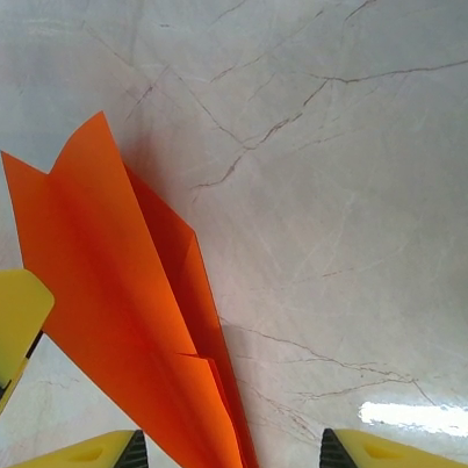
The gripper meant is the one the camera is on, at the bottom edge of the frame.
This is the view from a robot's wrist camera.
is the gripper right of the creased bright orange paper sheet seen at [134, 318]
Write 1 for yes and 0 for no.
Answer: 1
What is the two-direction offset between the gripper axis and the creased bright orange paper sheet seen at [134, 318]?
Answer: 40 millimeters to the left, 26 millimeters down.
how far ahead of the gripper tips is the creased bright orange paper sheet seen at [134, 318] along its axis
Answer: Approx. 95 millimeters.
